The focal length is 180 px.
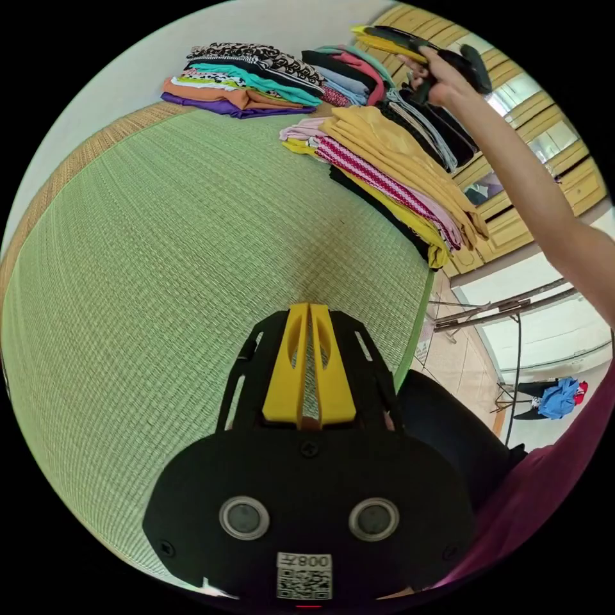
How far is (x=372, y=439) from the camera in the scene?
49 millimetres

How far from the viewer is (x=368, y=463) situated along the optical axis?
42mm

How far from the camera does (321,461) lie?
1.73 inches
